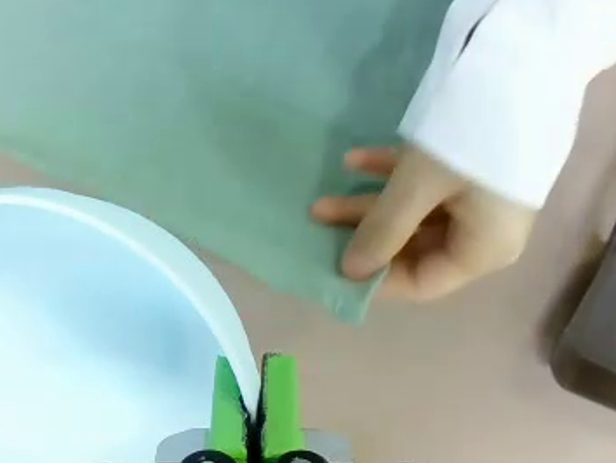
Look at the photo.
(1) Relative to the camera, is the spot at x=80, y=378 farther off than the spot at x=117, y=96?
1) No
2) Yes
Solution: 1
(2) Range to the spot at x=141, y=143?
1) 41 cm
2) 84 cm
3) 20 cm
4) 174 cm
Solution: 1
(3) Please verify whether the lens is less than 79 cm from the spot at x=124, y=120.
1) No
2) Yes
Solution: 2
(4) Give me the depth of the spot at x=213, y=122.
1) 67 cm
2) 41 cm
3) 110 cm
Solution: 2
(5) Tell me the distance from the viewpoint to the spot at x=340, y=188.
1) 6 cm
2) 11 cm
3) 21 cm
4) 40 cm
Solution: 4
(6) Tell me how far into the scene the spot at x=301, y=20 sits, measured from the camera.
1) 25 cm
2) 38 cm
Solution: 2
(7) how far is the spot at x=340, y=188 from the spot at x=141, y=143 in real life
1) 13 cm
2) 29 cm
3) 130 cm
4) 61 cm
Solution: 1
